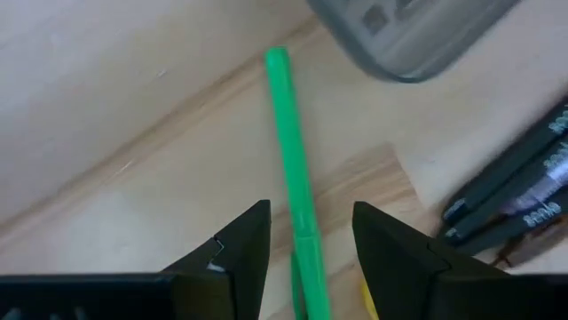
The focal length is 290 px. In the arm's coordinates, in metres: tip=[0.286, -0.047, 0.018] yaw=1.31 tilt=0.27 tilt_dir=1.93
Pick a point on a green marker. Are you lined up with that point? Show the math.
Green marker: at (293, 169)
Going straight down, the gripper lands at: (303, 202)
Offset right in the image ≈ -0.005 m
Offset up in the image ≈ 0.014 m
Image right, in the arm's axes = (cos(yaw), sin(yaw)) = (cos(1.31), sin(1.31)) = (0.258, 0.966)
Image up, in the arm's axes = (-sin(yaw), cos(yaw)) = (-0.966, 0.258)
Move = offset right * image right + offset up * image up = -0.005 * (0.258, 0.966) + 0.014 * (-0.966, 0.258) = (-0.015, -0.001) m
New position = tip + move = (0.286, -0.047) + (-0.015, -0.001) = (0.271, -0.048) m
Length of the move = sqrt((-0.015)^2 + (-0.001)^2) = 0.015 m
Lined up (within 0.02 m)? 0.015 < 0.02, so yes
